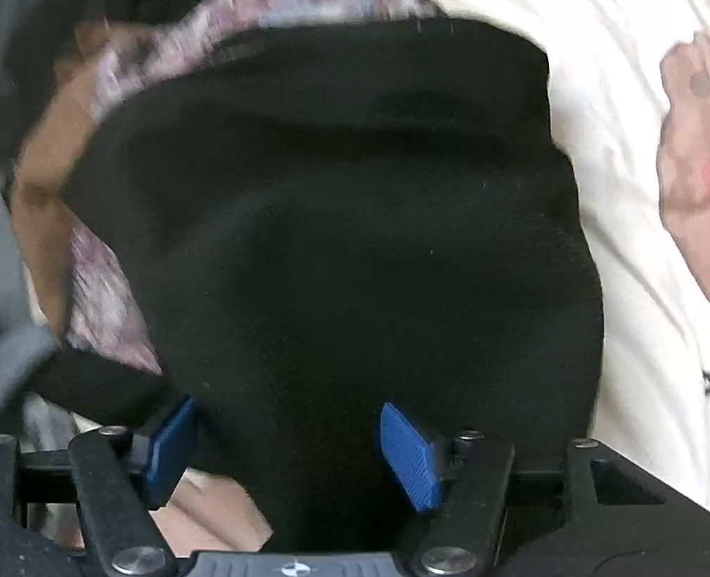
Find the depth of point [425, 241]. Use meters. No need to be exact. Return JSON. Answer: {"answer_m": 0.17}
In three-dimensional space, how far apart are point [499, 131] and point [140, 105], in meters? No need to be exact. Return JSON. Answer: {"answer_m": 0.15}
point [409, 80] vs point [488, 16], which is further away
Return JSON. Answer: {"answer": "point [488, 16]"}
